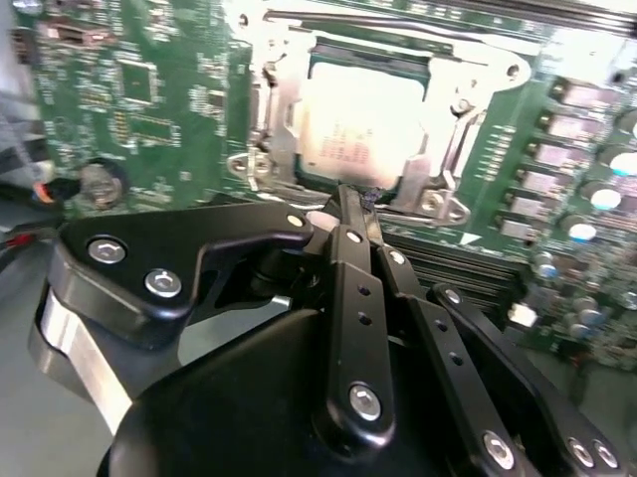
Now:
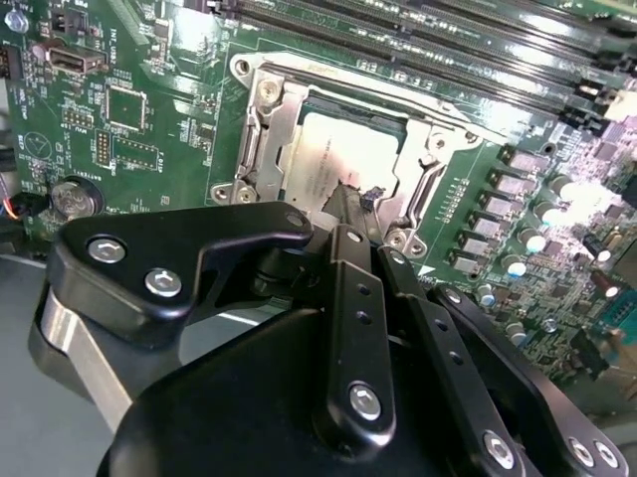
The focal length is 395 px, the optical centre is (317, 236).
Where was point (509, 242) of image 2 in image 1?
[571, 200]
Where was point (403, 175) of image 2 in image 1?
[431, 127]
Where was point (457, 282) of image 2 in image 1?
[508, 251]
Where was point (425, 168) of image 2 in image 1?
[459, 116]
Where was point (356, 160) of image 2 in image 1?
[375, 114]
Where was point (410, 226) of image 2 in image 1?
[445, 186]
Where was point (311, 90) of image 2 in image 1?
[318, 38]
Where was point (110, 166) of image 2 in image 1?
[130, 145]
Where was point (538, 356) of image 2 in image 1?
[619, 338]
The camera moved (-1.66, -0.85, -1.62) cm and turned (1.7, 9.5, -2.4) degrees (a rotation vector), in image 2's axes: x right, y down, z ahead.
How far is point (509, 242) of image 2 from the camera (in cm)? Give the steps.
In image 1: (571, 200)
Lens distortion: small
Corrected for the turn = (571, 200) rotated by (-1.7, -9.5, 2.4) degrees = (487, 223)
Parallax in x = 487 − 509 = -22 px
Pixels from centre = 487 − 317 = 170 px
Depth = (focal length × move right − pixels from centre × move ahead) / parallax = (395 × (-1.66) − 170 × (-1.62)) / (-22) = (-655.7 − (-275.4)) / (-22) = -380.3 / (-22) = 17.3 cm
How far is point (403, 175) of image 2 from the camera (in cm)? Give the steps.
In image 1: (431, 127)
Lens distortion: small
Corrected for the turn = (431, 127) rotated by (-1.7, -9.5, 2.4) degrees = (366, 146)
Parallax in x = 366 − 403 = -37 px
Pixels from centre = 366 − 317 = 49 px
Depth = (focal length × move right − pixels from centre × move ahead) / parallax = (395 × (-1.66) − 49 × (-1.62)) / (-37) = (-655.7 − (-79.38)) / (-37) = -576.32 / (-37) = 15.6 cm
